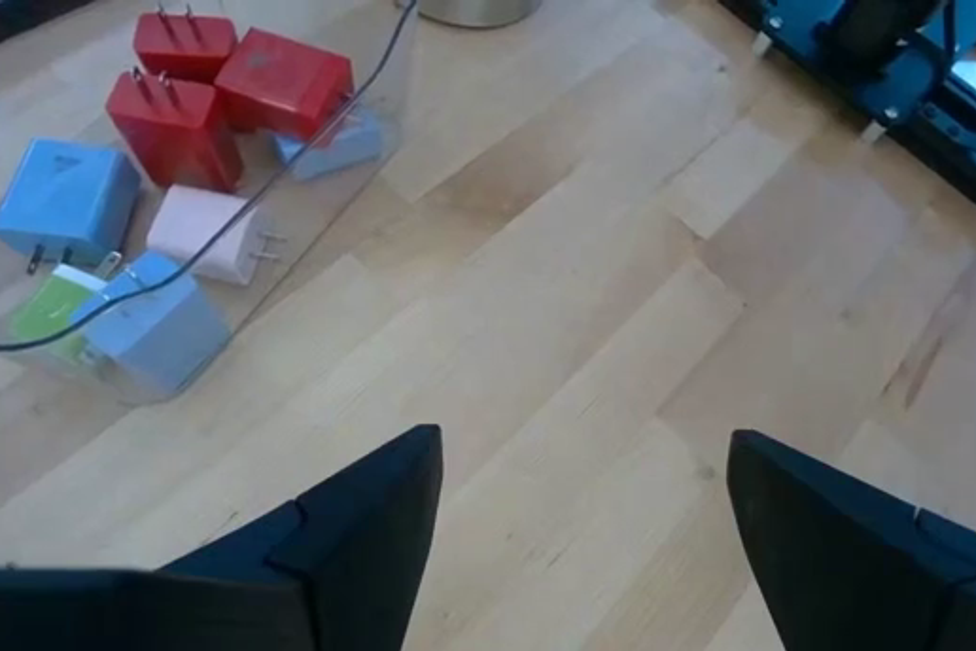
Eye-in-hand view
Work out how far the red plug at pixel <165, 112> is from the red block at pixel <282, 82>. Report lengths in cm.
5.8

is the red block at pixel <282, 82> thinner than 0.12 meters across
Yes

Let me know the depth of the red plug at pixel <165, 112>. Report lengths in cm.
29.5

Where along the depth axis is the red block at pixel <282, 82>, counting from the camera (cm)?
31.4

